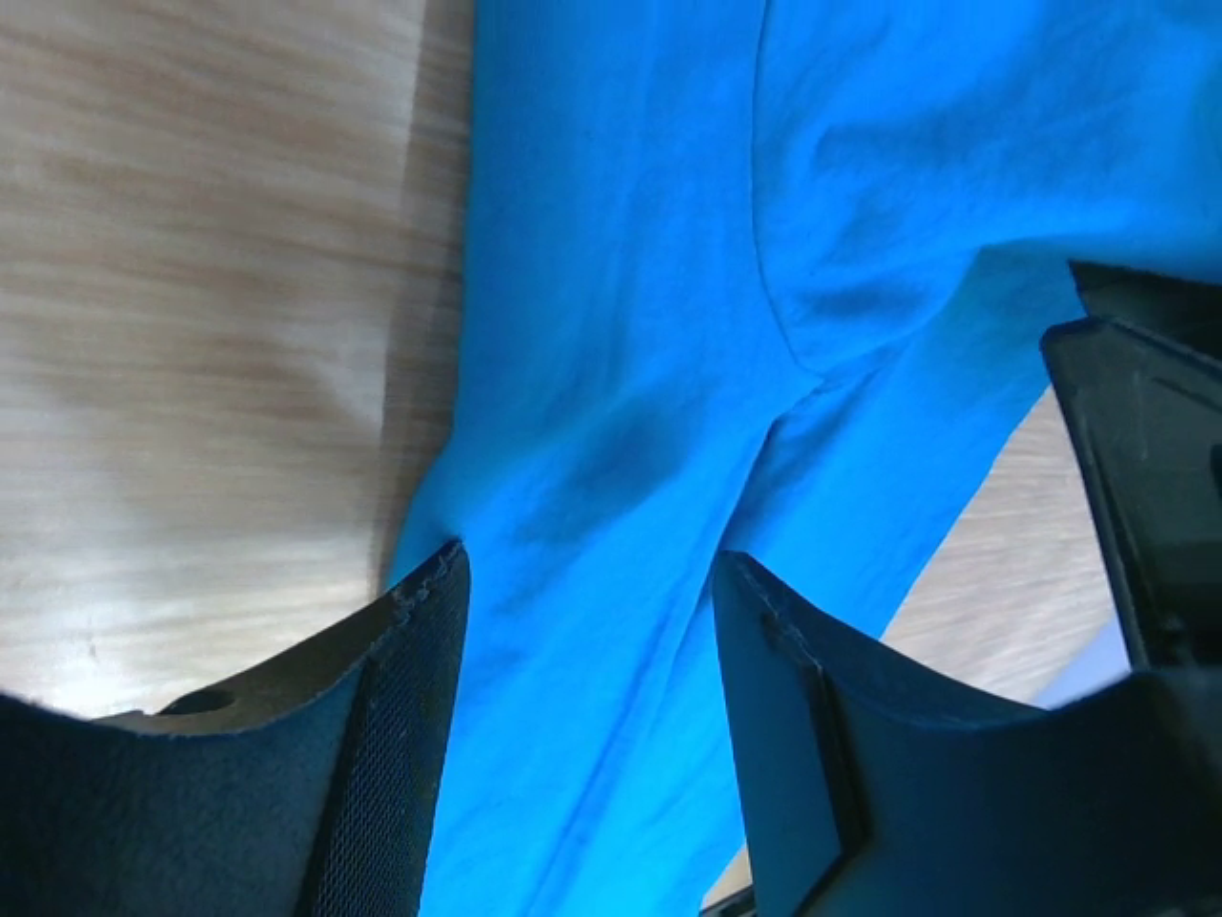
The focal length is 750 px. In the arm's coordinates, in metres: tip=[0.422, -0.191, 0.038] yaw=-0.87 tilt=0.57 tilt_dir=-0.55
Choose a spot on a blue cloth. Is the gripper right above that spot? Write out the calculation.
Blue cloth: at (774, 230)
Where the gripper would land: (557, 507)
Offset right in the picture ≈ 0.041 m
Offset up in the picture ≈ 0.056 m
Picture right, in the arm's axes = (cos(yaw), sin(yaw)) = (cos(-0.87), sin(-0.87)) = (0.645, -0.764)
Picture up, in the arm's axes = (-sin(yaw), cos(yaw)) = (0.764, 0.645)
Move = offset right × picture right + offset up × picture up = 0.041 × (0.645, -0.764) + 0.056 × (0.764, 0.645) = (0.069, 0.005) m
Target = tip + move = (0.422, -0.191) + (0.069, 0.005) = (0.491, -0.186) m
Length of the move = √(0.069² + 0.005²) = 0.069 m
Lined up (within 0.02 m)? 0.069 ≥ 0.02, so no
